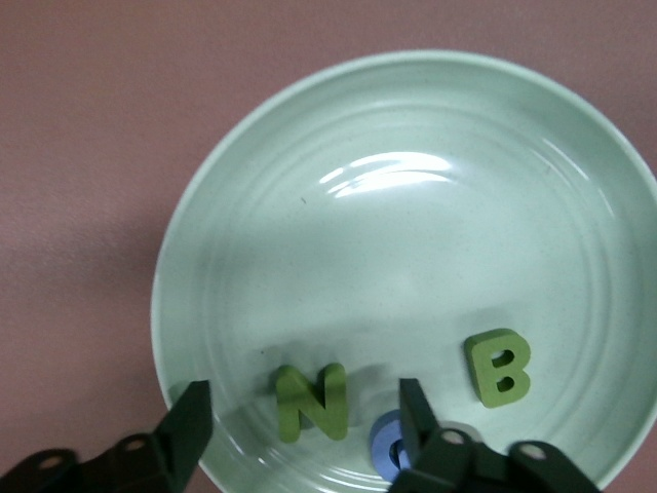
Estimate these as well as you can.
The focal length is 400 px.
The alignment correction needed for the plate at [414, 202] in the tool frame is 4.5 centimetres to the right and 7.8 centimetres up.
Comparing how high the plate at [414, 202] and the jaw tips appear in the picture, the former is higher.
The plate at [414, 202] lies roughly 9.0 centimetres from the fingertips.
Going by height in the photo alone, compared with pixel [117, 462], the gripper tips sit higher.
